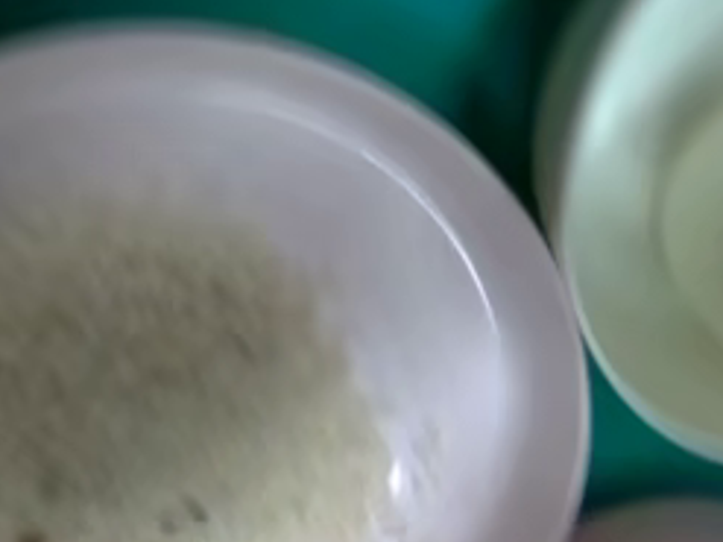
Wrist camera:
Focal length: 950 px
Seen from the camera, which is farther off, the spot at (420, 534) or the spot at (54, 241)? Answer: The spot at (420, 534)
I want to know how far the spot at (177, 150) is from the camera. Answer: 0.191 m
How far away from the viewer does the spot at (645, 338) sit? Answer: 0.196 m
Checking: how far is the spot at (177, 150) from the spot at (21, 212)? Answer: 0.034 m
